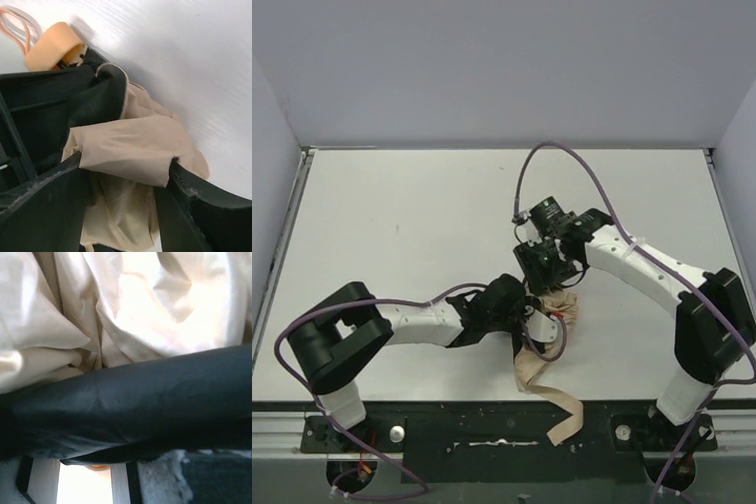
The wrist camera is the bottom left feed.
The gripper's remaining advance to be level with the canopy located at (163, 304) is 0.005 m.
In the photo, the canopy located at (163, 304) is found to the right of the gripper.
